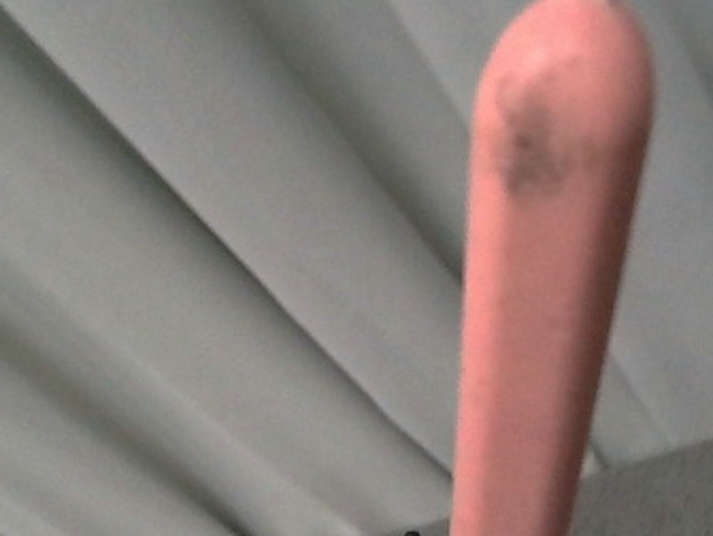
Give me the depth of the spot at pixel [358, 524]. It's about 55.8 centimetres away.
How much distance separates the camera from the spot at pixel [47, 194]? It's roughly 40.6 centimetres from the lens.
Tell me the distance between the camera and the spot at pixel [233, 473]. Depth: 56.5 centimetres.
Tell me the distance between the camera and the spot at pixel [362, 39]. I'd say 36.5 centimetres.
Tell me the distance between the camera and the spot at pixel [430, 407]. Around 45.6 centimetres.
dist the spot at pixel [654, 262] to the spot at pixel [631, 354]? roughly 6.1 centimetres
